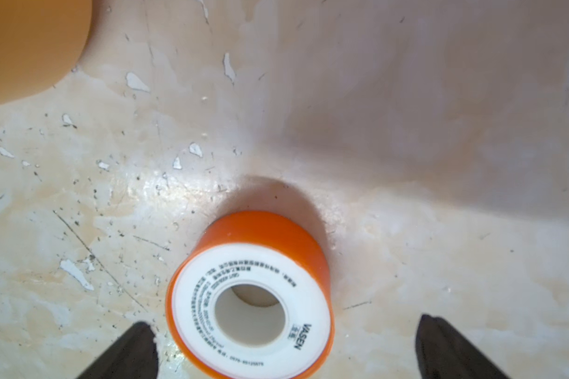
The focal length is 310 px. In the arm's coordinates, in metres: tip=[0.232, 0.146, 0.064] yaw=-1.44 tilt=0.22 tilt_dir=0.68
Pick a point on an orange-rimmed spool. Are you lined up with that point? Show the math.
Orange-rimmed spool: pixel (253, 272)
Spot straight below the gripper: (300, 272)
Offset right in the picture ≈ -0.020 m
Offset up in the picture ≈ -0.002 m
Picture right, in the arm's axes = (cos(yaw), sin(yaw)) = (cos(-1.44), sin(-1.44)) = (0.130, -0.991)
Picture up, in the arm's axes = (-sin(yaw), cos(yaw)) = (0.991, 0.130)
Move = offset right × picture right + offset up × picture up = -0.020 × (0.130, -0.991) + (-0.002) × (0.991, 0.130) = (-0.005, 0.020) m
New position = tip + move = (0.232, 0.146) + (-0.005, 0.020) = (0.227, 0.166) m
Distance to move = √((-0.005)² + 0.020²) = 0.021 m
Lined up (within 0.02 m)? 0.021 ≥ 0.02, so no
